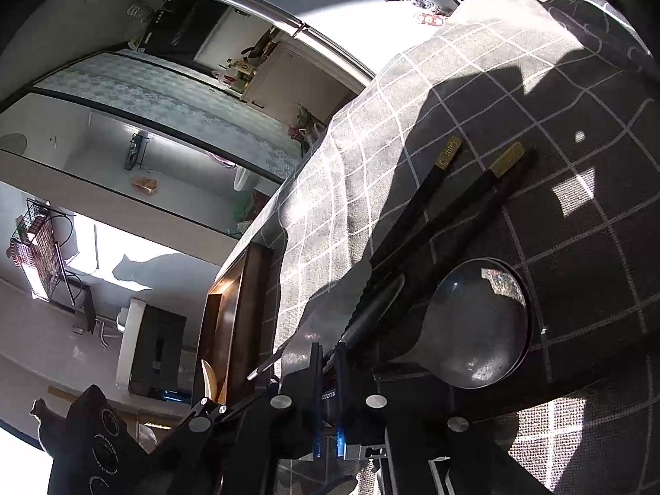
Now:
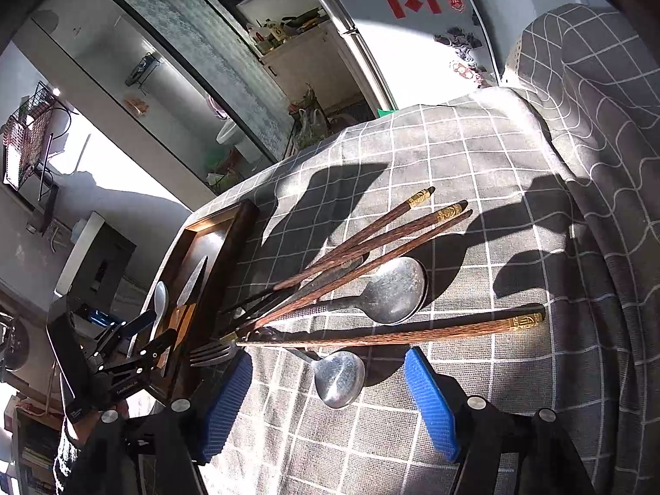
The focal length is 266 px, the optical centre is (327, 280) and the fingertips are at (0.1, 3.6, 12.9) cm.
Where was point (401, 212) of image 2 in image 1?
[433, 185]
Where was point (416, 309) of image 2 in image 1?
[523, 354]
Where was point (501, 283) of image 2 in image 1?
[640, 250]
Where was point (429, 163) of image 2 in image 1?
[445, 106]
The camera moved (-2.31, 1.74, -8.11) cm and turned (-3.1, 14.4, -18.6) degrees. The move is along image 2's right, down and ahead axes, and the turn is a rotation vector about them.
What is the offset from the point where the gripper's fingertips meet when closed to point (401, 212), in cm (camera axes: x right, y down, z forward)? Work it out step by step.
In image 1: (433, 185)
Lens distortion: too large to triangulate
Estimated depth ≈ 21.1 cm
Right of the camera ≈ 6.1 cm
Down from the camera ≈ -5.7 cm
From the fingertips = (right, down, depth) - fingertips = (6.1, -5.7, 21.1) - (0.1, 3.6, 12.9) = (6.0, -9.3, 8.2) cm
Between the fingers? no
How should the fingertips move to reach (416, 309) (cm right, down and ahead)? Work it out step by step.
In image 1: (523, 354)
Lens distortion: too large to triangulate
Estimated depth ≈ 16.2 cm
Right of the camera ≈ 5.6 cm
Down from the camera ≈ 1.8 cm
From the fingertips = (right, down, depth) - fingertips = (5.6, 1.8, 16.2) - (0.1, 3.6, 12.9) = (5.5, -1.8, 3.3) cm
Between the fingers? no
